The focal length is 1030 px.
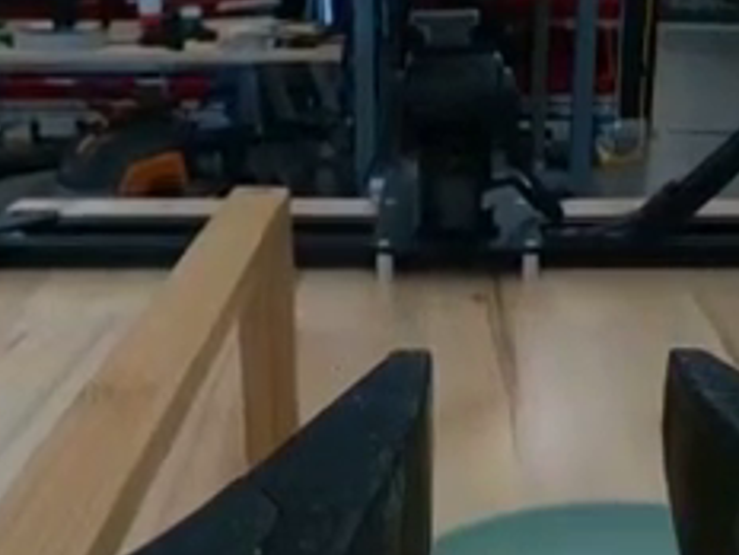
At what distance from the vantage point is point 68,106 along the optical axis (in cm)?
368.9

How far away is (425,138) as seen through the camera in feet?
2.49

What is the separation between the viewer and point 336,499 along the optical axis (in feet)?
0.24

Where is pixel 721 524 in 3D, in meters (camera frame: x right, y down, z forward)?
(0.030, 0.021, 0.087)

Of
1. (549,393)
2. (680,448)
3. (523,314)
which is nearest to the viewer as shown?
(680,448)

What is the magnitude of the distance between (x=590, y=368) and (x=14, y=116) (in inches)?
135.71

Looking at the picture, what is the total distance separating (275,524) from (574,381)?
54.1 cm

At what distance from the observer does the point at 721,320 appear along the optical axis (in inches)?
26.65

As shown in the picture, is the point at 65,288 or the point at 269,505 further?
the point at 65,288

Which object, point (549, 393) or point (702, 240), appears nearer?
point (549, 393)

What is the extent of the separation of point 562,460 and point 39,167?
286.4 centimetres

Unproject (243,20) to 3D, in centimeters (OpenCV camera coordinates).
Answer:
(-42.6, -88.3, 356.6)

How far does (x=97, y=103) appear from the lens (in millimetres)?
3667

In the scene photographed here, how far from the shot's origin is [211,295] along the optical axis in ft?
0.86

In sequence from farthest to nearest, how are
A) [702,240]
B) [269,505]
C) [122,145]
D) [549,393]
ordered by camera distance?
[122,145] → [702,240] → [549,393] → [269,505]

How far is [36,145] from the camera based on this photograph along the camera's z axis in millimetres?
3512

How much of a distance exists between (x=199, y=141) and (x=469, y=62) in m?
2.46

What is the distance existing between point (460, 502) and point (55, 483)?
0.31 metres

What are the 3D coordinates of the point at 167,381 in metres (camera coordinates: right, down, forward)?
(-0.041, 0.021, 0.220)

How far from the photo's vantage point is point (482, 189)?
775 millimetres

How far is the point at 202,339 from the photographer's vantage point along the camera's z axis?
0.785 ft

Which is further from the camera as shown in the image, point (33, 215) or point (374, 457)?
point (33, 215)

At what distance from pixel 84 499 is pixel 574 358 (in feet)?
1.54
